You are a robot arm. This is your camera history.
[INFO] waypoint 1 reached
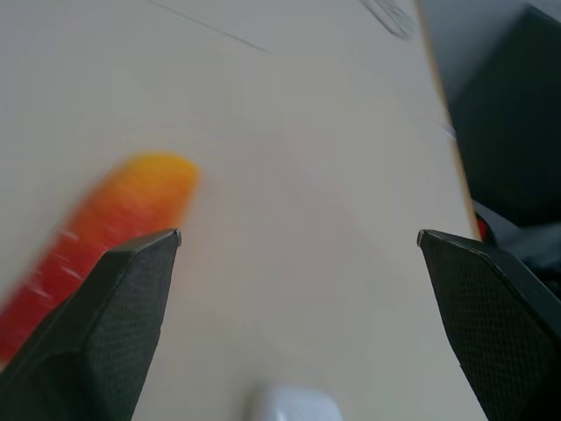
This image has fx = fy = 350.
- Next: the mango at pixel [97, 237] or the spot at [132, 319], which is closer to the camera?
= spot at [132, 319]
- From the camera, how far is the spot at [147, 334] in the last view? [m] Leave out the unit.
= 0.077
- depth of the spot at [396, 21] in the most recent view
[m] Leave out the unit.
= 0.591
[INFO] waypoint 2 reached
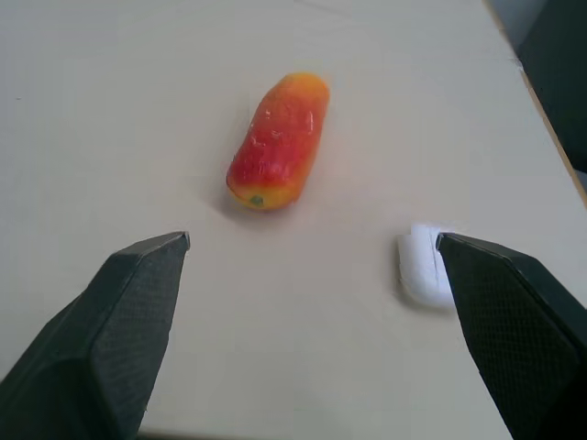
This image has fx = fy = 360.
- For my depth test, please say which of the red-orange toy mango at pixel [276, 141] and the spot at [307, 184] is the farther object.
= spot at [307, 184]
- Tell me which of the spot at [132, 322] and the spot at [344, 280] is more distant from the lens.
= spot at [344, 280]
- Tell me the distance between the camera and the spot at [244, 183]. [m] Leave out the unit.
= 0.218
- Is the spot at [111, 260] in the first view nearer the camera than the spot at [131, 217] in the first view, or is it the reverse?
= spot at [111, 260] in the first view
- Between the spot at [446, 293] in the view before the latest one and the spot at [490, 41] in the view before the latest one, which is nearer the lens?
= spot at [446, 293] in the view before the latest one
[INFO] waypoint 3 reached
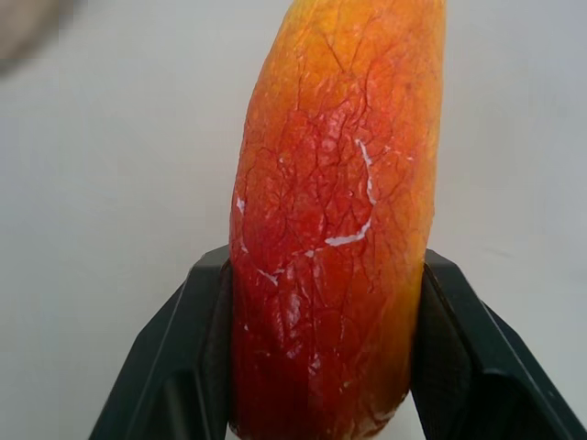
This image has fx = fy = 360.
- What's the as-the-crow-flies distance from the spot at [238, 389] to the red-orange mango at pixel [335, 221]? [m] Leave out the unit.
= 0.037
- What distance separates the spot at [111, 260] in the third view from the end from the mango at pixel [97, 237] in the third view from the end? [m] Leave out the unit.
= 0.093
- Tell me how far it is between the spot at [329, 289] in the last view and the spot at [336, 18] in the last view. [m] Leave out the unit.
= 0.051
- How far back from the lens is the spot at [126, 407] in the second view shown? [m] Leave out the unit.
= 0.064
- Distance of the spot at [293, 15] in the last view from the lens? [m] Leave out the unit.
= 0.074
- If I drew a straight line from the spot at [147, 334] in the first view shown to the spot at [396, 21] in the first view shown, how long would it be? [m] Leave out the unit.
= 0.668
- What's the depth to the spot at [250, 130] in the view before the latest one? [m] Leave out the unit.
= 0.241
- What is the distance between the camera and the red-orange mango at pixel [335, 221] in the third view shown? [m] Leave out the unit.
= 0.063
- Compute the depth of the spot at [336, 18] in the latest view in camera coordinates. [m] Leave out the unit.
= 0.069
